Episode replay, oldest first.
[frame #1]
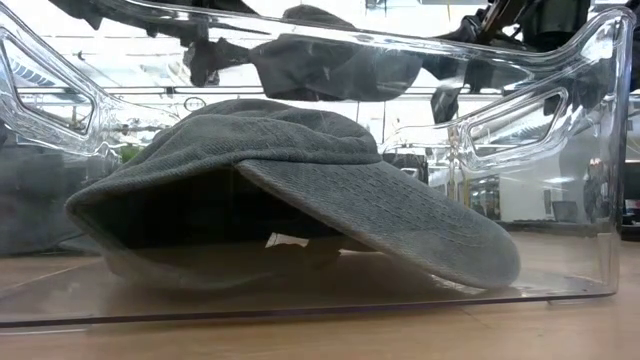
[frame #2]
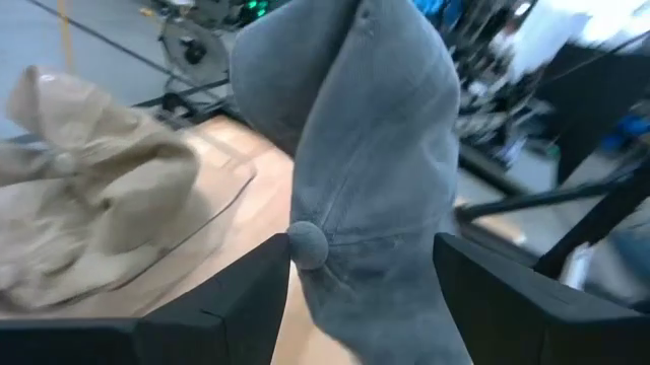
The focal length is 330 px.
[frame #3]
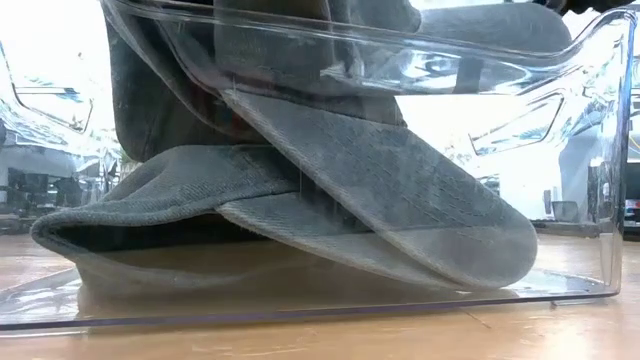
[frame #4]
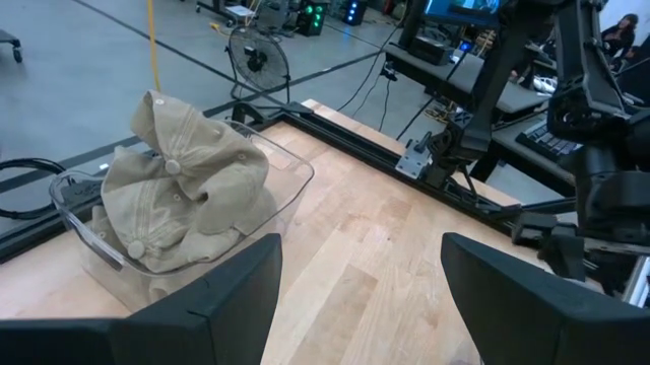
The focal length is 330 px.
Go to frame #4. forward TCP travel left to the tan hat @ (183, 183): 238 mm
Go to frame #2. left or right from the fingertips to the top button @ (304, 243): Left
